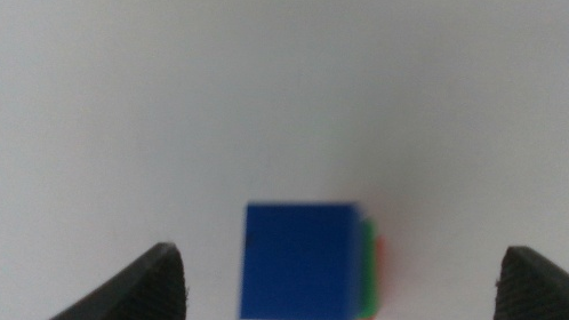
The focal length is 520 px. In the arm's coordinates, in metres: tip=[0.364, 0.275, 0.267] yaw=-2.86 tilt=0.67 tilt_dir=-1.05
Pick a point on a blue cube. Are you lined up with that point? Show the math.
Blue cube: pixel (302, 271)
Where the gripper would land, going straight down: (387, 298)
Error right in the image ≈ -0.028 m
Error up in the image ≈ 0.009 m
Image right, in the arm's axes = (cos(yaw), sin(yaw)) = (cos(-2.86), sin(-2.86)) = (-0.961, -0.278)
Image up, in the arm's axes = (-sin(yaw), cos(yaw)) = (0.278, -0.961)
Move = error right * image right + error up * image up = -0.028 * (-0.961, -0.278) + 0.009 * (0.278, -0.961) = (0.029, -0.001) m
Goal = tip + move = (0.364, 0.275) + (0.029, -0.001) = (0.393, 0.274) m
Distance to move = sqrt(0.029^2 + (-0.001)^2) = 0.029 m
Lined up (within 0.02 m)? 0.029 >= 0.02, so no
